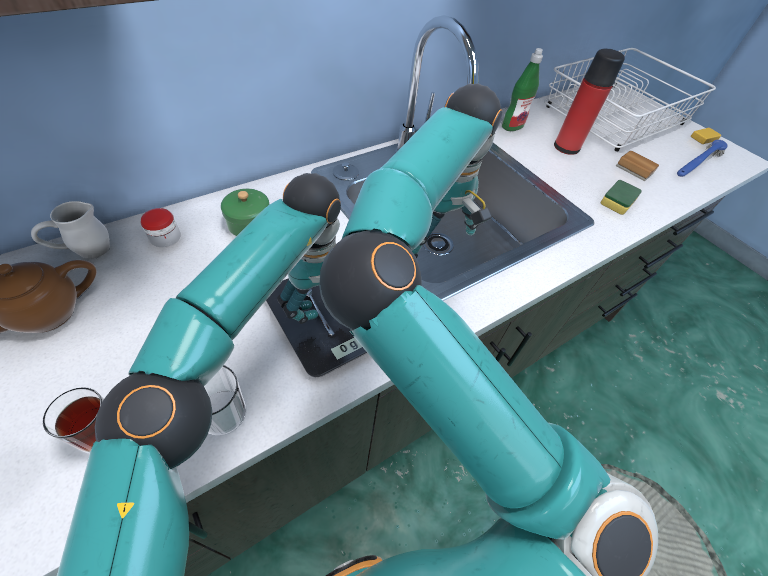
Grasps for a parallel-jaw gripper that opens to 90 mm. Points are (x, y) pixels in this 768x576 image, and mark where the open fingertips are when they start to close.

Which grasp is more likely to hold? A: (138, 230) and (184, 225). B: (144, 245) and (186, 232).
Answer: A

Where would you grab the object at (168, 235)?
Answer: [[140, 235], [181, 221]]

